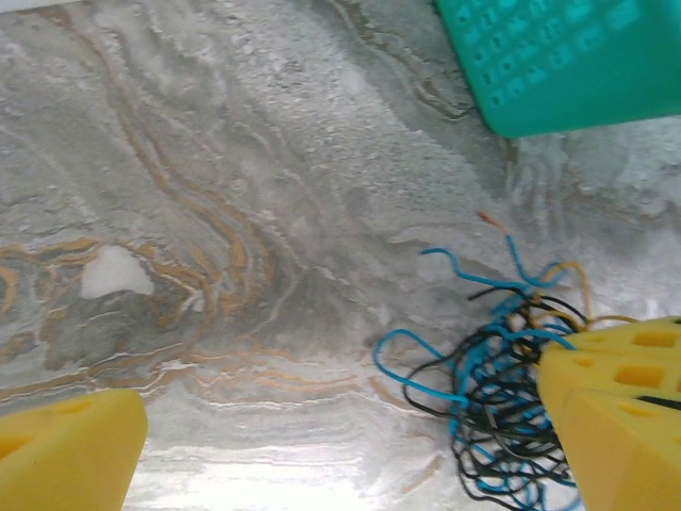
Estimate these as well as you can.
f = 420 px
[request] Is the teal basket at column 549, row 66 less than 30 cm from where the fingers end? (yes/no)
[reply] yes
